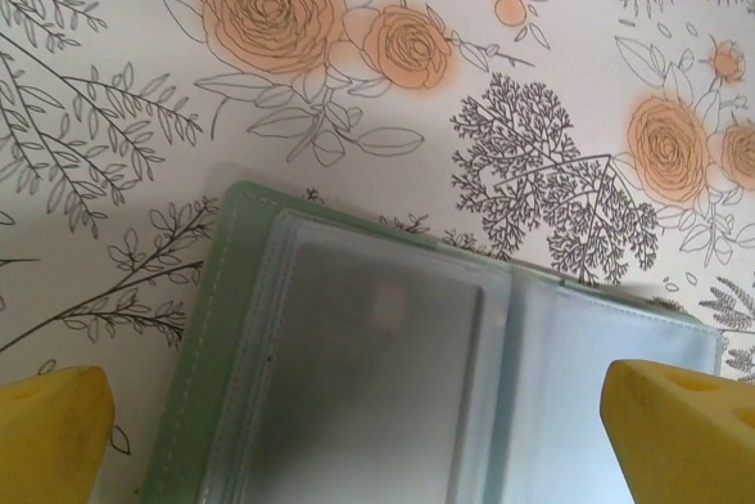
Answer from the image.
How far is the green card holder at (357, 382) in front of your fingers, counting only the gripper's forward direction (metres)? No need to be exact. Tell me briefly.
0.02 meters more.

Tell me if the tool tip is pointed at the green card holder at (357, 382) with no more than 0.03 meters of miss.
Yes.

